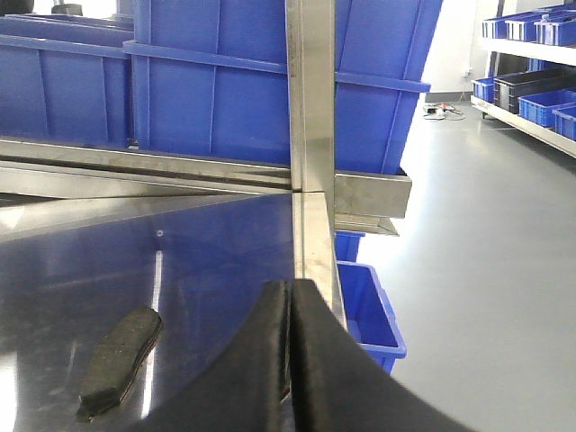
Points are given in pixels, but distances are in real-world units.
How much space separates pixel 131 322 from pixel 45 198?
395mm

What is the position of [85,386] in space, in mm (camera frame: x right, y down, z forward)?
(-140, 128, 314)

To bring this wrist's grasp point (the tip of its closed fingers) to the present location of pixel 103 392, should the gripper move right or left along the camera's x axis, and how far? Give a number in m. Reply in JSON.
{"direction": "left", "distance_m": 0.126}

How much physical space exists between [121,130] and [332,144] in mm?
375

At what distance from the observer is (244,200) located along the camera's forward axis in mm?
647

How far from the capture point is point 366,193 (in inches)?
28.48

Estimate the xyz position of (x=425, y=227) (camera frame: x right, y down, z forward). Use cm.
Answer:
(68.0, 12.4, 222.6)

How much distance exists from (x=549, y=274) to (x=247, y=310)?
1805 millimetres

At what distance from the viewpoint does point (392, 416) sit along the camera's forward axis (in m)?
0.062

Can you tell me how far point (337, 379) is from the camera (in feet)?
0.240

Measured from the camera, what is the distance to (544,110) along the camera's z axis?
3.151 meters

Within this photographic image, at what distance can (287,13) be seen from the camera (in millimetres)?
579

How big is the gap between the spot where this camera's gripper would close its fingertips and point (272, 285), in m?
0.010

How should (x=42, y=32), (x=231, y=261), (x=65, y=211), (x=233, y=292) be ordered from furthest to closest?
1. (x=42, y=32)
2. (x=65, y=211)
3. (x=231, y=261)
4. (x=233, y=292)

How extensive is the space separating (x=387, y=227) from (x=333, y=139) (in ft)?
0.712

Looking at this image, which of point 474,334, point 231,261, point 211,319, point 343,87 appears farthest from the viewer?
point 474,334

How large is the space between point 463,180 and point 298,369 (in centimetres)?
290.1

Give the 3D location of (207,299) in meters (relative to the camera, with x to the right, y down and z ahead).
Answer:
(-0.076, 0.092, 0.427)

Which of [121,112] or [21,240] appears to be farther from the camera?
[121,112]

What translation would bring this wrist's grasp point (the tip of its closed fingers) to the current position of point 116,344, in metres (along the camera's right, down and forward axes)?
(-0.134, 0.081, 0.232)

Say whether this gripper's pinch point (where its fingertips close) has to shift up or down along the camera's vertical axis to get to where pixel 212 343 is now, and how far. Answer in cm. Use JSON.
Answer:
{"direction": "down", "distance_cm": 8.6}

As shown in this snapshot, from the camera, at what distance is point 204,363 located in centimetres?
34.9

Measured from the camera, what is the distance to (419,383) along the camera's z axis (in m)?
1.327

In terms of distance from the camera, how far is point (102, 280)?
46.0cm

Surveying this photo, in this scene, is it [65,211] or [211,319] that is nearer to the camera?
[211,319]

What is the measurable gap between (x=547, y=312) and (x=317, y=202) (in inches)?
54.20

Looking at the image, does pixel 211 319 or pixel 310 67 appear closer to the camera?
pixel 211 319
